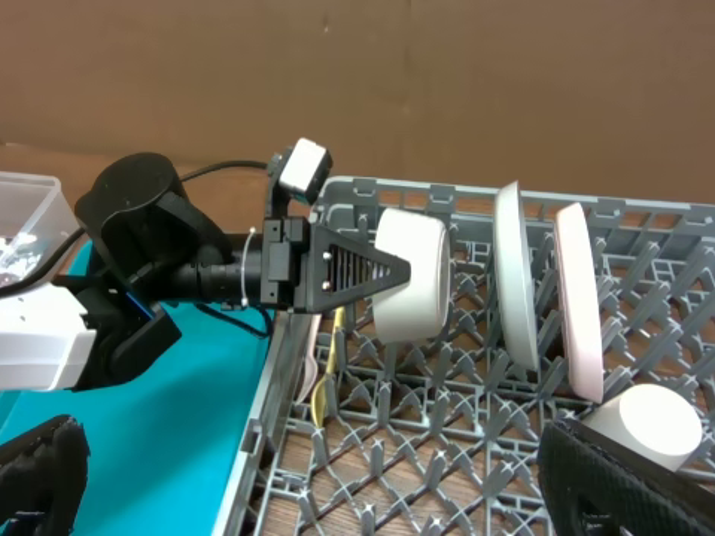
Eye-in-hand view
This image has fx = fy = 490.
### The spot at (x=671, y=457) from the small white bowl near (x=417, y=276), distance?
About 24 cm

### Using depth, how far is the spot at (x=176, y=134) from the spot at (x=432, y=434)?
About 60 cm

### Estimate how far from the lens the small white bowl near (x=417, y=276) is.
About 37 cm

### Length of the straight line joining the spot at (x=399, y=511) and the spot at (x=511, y=259)?
About 25 cm

### From where this photo was taken, how far away is the spot at (x=511, y=259)?
About 41 cm

### What's the depth of the spot at (x=671, y=457) in this frame?
About 38 cm

### Farther one, the spot at (x=176, y=134) or the spot at (x=432, y=434)?
The spot at (x=176, y=134)

